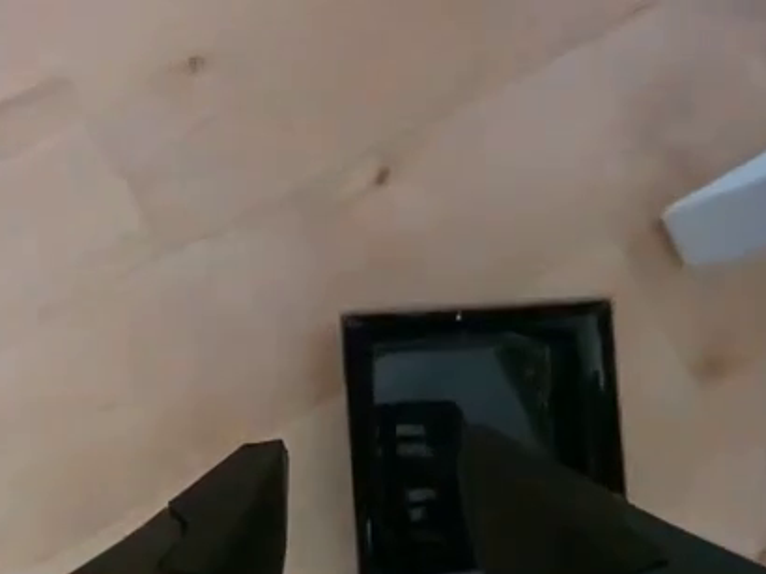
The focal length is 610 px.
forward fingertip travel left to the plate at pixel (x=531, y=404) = 3.3 cm
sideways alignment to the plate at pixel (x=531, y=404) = right: 4.2 cm
